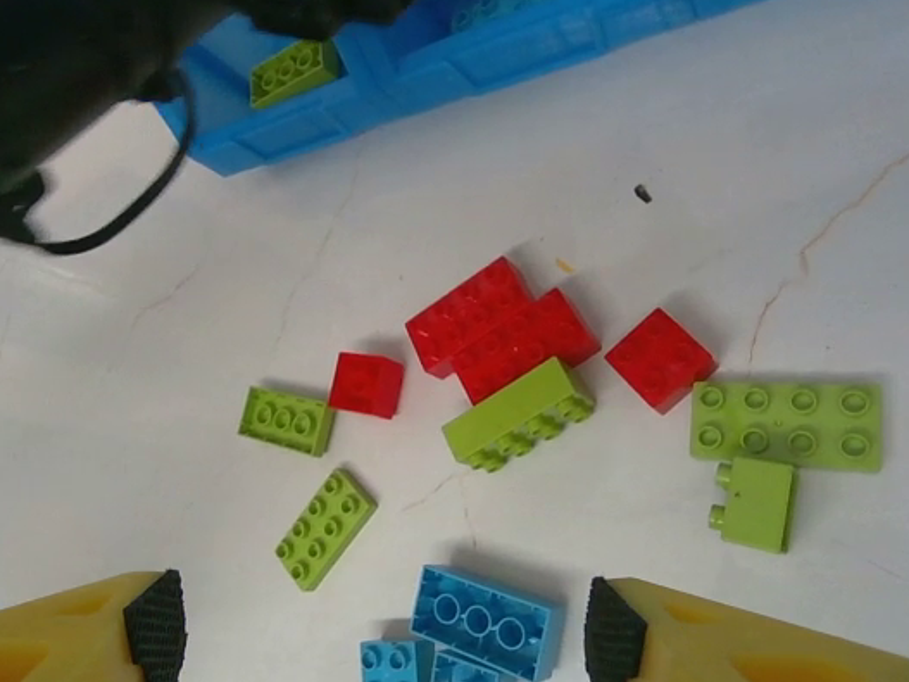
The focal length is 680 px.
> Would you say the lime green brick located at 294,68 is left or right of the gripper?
From what I can see, left.
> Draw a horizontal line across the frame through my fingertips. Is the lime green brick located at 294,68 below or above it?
In the frame, the lime green brick located at 294,68 is above the fingertips.
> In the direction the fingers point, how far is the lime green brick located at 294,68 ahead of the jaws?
Around 0.423 m to go.
